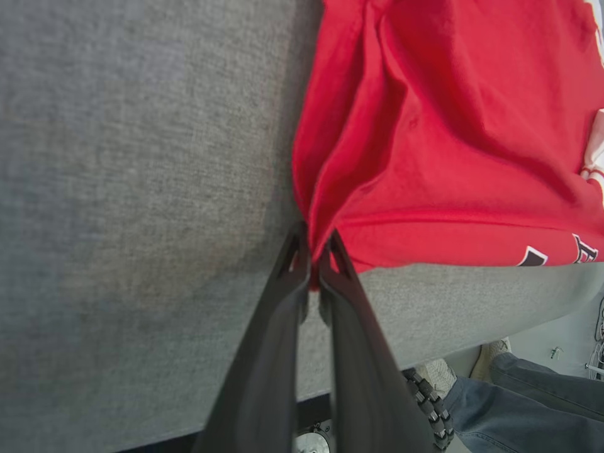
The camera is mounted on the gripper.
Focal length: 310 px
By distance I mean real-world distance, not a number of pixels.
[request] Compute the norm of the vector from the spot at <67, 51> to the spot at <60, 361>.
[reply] roughly 7.6 cm
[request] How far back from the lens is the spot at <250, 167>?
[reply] roughly 9.4 cm
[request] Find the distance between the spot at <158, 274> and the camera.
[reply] roughly 8.7 cm
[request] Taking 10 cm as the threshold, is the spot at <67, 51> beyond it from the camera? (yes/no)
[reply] no
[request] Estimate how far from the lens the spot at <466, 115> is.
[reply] roughly 14.5 cm
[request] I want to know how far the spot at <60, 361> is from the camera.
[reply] roughly 7.8 cm
